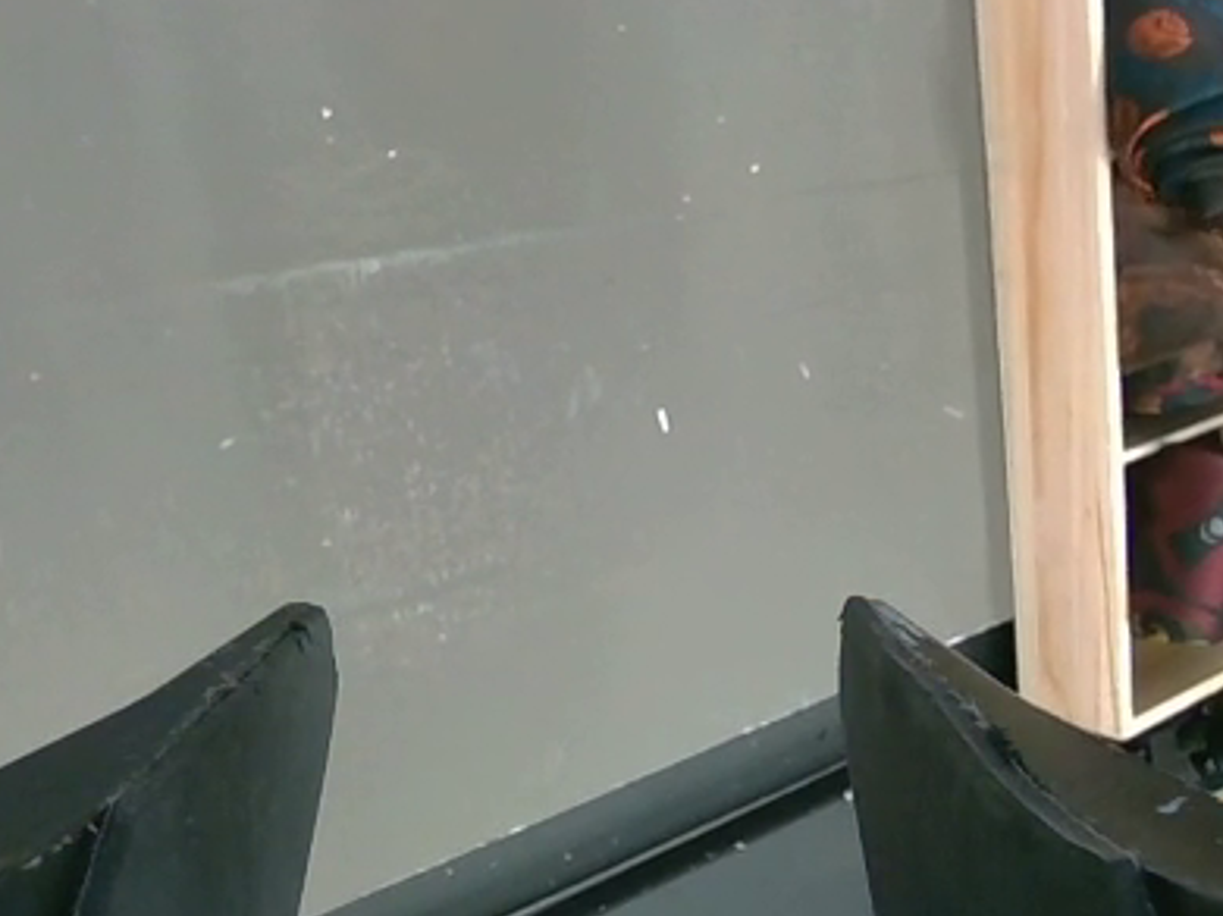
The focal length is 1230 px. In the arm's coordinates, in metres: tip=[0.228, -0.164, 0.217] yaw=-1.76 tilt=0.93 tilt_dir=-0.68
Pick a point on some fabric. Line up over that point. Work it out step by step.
Fabric: at (1218, 516)
Spot straight below the gripper: (181, 489)
Error right in the image: about 0.347 m
Error up in the image: about -0.022 m
Image right, in the arm's axes = (cos(yaw), sin(yaw)) = (cos(-1.76), sin(-1.76)) = (-0.188, -0.982)
Image up, in the arm's axes = (-sin(yaw), cos(yaw)) = (0.982, -0.188)
Move = error right * image right + error up * image up = 0.347 * (-0.188, -0.982) + (-0.022) * (0.982, -0.188) = (-0.087, -0.337) m
New position = tip + move = (0.228, -0.164) + (-0.087, -0.337) = (0.141, -0.501) m
Distance to move = sqrt((-0.087)^2 + (-0.337)^2) = 0.348 m
Lined up to begin with (within 0.02 m)? 0.348 >= 0.02, so no
